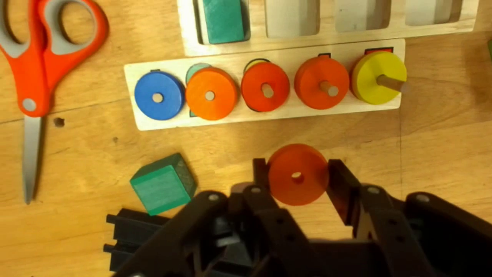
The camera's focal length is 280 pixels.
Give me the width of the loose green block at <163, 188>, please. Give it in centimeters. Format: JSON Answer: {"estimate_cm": 4.8}
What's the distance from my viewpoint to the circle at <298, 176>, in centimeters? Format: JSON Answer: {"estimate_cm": 17.2}
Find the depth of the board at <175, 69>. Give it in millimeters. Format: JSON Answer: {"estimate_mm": 218}
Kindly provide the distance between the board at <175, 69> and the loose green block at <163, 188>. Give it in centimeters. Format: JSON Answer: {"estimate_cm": 9.7}
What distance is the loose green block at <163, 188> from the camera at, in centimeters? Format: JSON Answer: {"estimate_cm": 23.4}
